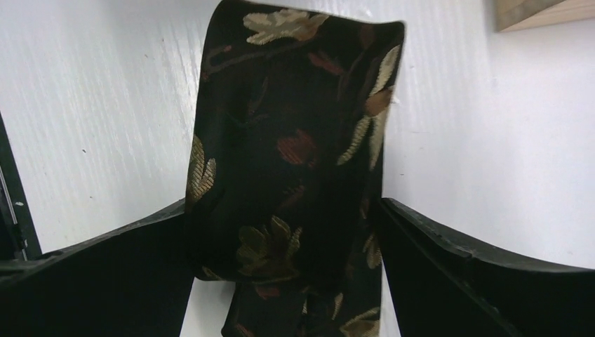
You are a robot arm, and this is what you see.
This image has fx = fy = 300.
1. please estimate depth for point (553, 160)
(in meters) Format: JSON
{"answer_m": 0.149}
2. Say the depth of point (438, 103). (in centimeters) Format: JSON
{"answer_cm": 14.7}
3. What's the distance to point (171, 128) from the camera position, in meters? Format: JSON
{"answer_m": 0.151}
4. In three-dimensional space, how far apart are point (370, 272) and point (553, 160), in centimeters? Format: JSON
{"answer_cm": 10.7}
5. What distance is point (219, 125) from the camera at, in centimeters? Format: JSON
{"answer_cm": 8.8}
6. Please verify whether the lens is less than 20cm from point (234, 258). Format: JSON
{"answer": true}
